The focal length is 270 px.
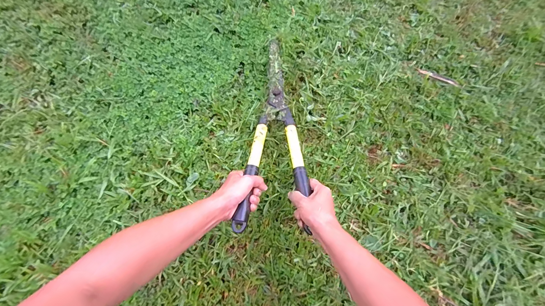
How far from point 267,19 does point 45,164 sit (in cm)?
68.8

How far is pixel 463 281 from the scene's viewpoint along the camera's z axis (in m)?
0.56

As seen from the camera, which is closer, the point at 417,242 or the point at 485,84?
the point at 417,242

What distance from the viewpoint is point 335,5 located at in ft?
2.82

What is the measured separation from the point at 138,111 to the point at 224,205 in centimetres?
38.6

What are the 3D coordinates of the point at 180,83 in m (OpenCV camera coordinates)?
(-0.242, -0.184, 0.709)

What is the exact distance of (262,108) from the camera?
671 millimetres

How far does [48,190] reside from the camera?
60.1 cm

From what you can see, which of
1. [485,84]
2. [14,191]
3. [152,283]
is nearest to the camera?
[152,283]

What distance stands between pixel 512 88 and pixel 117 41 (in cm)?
112.9

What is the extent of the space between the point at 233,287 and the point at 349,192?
32.8 cm

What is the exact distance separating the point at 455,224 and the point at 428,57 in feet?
1.59

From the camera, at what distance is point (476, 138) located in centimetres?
70.4

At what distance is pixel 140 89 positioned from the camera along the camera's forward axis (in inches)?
27.71

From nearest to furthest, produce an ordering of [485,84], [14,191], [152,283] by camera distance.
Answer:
[152,283], [14,191], [485,84]

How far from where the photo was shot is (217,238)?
1.915ft

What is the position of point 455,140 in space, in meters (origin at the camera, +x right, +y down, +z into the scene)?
(0.473, -0.033, 0.695)

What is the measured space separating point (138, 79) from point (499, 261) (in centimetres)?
94.3

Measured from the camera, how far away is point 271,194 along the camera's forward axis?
617 millimetres

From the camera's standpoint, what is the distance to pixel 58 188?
59.8cm

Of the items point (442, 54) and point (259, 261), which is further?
point (442, 54)

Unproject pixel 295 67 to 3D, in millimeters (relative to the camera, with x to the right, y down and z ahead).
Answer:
(64, -236, 743)

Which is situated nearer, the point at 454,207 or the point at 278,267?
the point at 278,267
